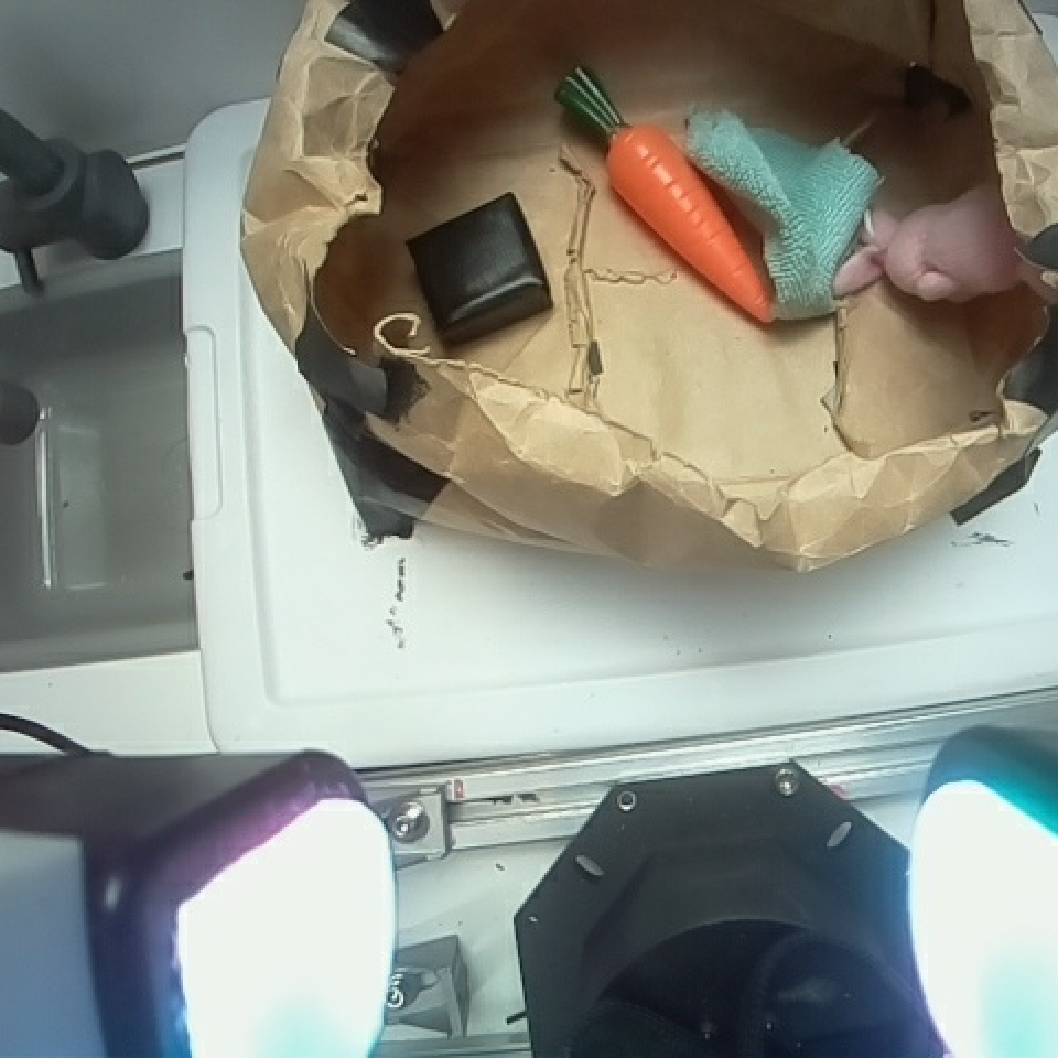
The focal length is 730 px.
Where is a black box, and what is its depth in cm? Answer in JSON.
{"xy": [481, 263], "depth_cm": 28.2}
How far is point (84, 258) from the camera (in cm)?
31.6
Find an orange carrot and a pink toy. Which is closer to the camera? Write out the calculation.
Orange carrot: pixel (693, 192), depth ≈ 28.7 cm
Pink toy: pixel (955, 245), depth ≈ 25.7 cm
Depths: 25.7 < 28.7
Closer: pink toy
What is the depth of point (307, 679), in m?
0.29
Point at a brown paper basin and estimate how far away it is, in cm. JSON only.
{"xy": [684, 497], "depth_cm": 17.4}
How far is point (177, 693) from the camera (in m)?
0.30
